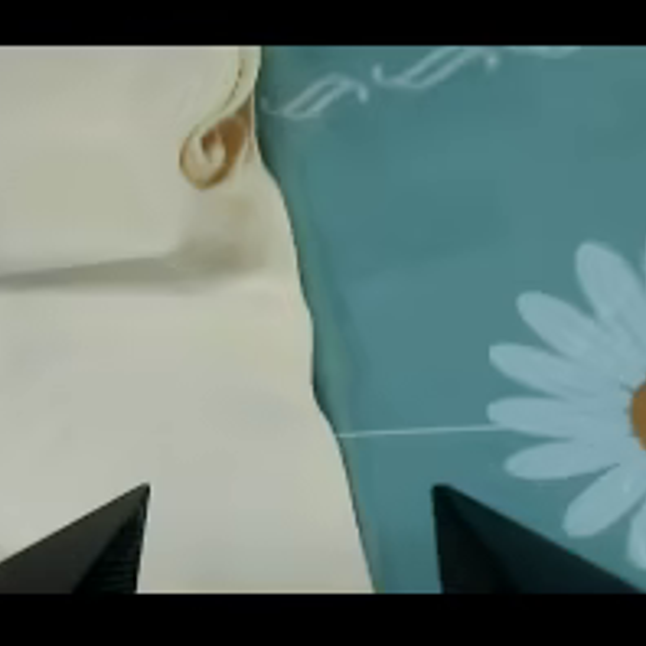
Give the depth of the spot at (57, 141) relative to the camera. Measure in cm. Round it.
approximately 26 centimetres
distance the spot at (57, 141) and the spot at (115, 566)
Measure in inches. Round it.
approximately 6 inches
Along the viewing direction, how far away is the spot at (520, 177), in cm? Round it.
approximately 22 centimetres
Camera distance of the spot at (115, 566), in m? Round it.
approximately 0.16 metres
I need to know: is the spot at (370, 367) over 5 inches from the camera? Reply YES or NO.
YES
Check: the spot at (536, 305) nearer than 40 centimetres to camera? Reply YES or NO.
YES
